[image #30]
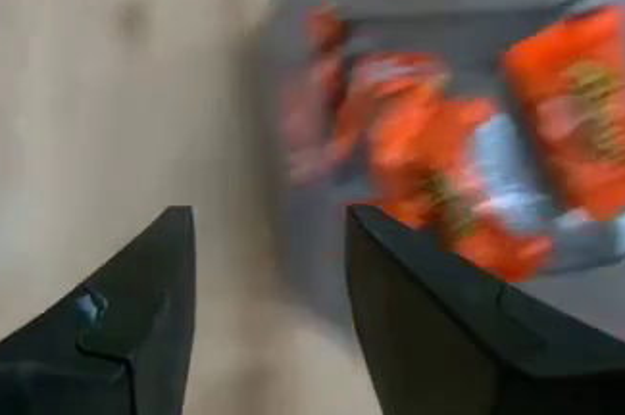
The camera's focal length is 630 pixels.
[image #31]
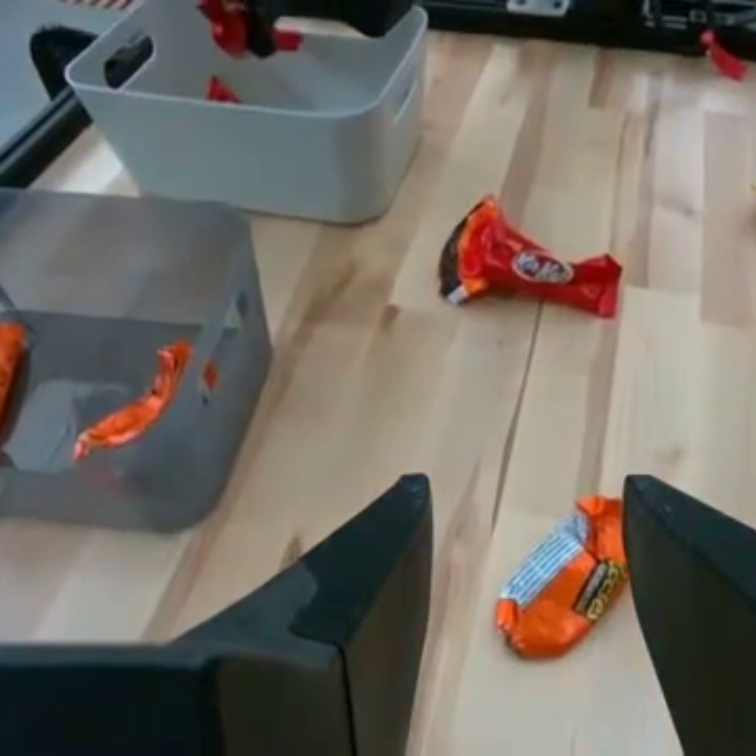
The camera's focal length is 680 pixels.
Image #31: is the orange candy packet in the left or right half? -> Right
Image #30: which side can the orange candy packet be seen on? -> Right
